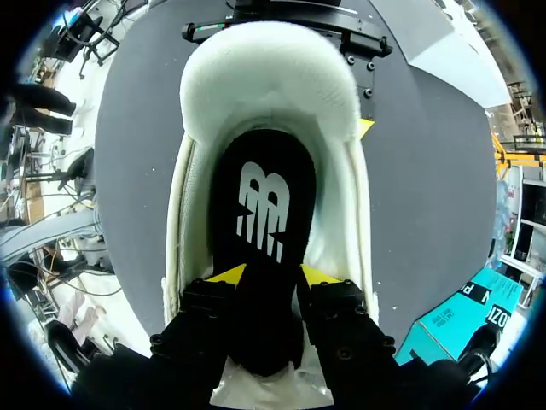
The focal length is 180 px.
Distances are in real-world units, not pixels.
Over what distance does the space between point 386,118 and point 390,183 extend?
6.4 cm

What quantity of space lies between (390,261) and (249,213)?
0.153m

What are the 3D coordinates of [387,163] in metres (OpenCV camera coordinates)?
(0.105, -0.035, 0.142)

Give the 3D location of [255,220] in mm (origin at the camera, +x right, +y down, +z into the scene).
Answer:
(-11, 11, 105)

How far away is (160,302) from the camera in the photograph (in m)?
0.157

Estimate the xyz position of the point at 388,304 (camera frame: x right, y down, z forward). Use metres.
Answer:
(0.137, 0.124, 0.159)

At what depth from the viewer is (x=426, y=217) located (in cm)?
14.8

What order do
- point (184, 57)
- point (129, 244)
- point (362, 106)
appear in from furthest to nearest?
point (129, 244) > point (184, 57) > point (362, 106)

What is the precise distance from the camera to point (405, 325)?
16.6 cm

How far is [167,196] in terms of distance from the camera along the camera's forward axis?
0.143 m

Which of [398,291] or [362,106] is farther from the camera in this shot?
[398,291]

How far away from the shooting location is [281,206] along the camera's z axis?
0.104 meters

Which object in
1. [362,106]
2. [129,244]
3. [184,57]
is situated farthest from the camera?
[129,244]

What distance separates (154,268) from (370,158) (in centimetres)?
23.8

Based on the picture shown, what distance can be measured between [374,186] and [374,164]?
2.0cm

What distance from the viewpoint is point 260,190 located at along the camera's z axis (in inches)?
4.00

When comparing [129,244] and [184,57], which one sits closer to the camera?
[184,57]

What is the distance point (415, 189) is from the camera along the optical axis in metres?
0.144

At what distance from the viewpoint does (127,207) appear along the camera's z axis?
5.66 inches

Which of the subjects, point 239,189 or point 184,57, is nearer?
point 239,189

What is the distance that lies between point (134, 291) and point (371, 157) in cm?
30.6

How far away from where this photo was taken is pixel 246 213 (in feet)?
0.343

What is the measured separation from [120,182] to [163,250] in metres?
0.089
